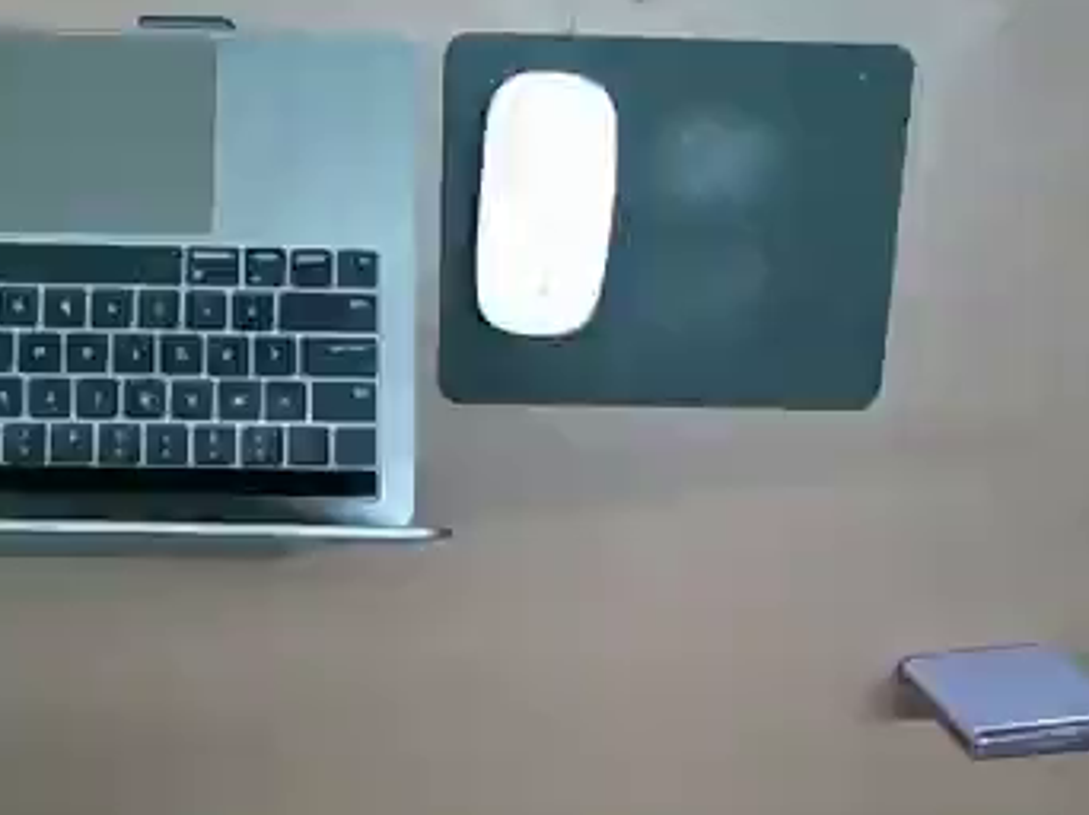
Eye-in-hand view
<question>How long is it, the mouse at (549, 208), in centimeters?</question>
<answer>I'd guess 11.3 cm.</answer>
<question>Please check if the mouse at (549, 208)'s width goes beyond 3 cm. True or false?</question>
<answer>true</answer>
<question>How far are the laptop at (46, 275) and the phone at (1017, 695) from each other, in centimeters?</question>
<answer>I'd say 46.5 cm.</answer>
